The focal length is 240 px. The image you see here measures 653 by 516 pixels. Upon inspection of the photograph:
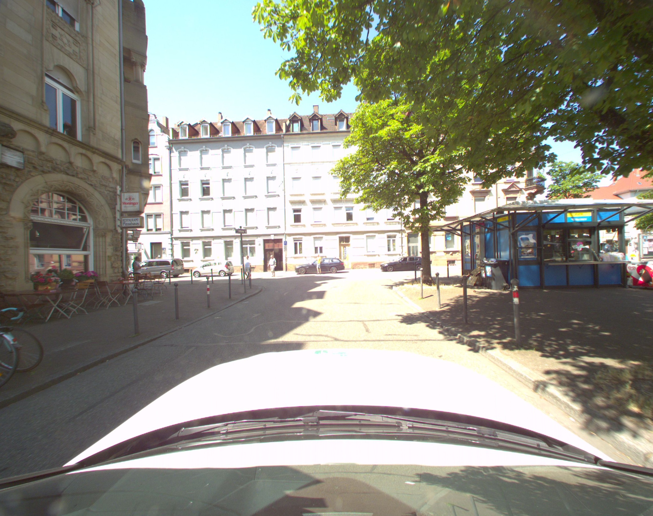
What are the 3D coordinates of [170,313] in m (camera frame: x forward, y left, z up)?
(7.26, 4.77, -1.66)

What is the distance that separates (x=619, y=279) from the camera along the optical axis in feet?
27.4

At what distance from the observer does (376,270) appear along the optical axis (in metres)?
24.8

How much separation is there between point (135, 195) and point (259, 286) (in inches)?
264

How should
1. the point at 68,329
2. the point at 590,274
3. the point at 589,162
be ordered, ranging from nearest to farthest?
the point at 589,162 → the point at 68,329 → the point at 590,274

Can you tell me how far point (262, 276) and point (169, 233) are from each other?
1492cm

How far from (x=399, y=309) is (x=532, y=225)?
5.91m

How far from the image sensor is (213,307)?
325 inches

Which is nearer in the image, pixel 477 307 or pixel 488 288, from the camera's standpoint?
pixel 477 307

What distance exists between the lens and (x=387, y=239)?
28.0 metres

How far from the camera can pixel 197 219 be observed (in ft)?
94.0

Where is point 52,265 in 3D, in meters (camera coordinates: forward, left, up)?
(9.38, 10.71, -0.34)

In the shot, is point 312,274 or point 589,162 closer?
point 589,162

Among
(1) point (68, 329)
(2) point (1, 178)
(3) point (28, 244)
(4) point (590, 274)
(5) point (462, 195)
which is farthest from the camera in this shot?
(5) point (462, 195)

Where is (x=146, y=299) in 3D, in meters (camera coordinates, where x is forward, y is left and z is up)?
(9.36, 7.07, -1.64)

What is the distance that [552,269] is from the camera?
8486mm

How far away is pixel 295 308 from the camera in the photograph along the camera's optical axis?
7433 mm

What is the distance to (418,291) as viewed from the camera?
354 inches

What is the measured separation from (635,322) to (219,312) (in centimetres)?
962

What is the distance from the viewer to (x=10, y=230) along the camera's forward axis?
20.5ft

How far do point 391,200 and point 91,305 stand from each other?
41.9ft

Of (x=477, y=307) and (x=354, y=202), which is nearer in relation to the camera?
(x=477, y=307)

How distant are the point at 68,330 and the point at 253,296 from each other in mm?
5550
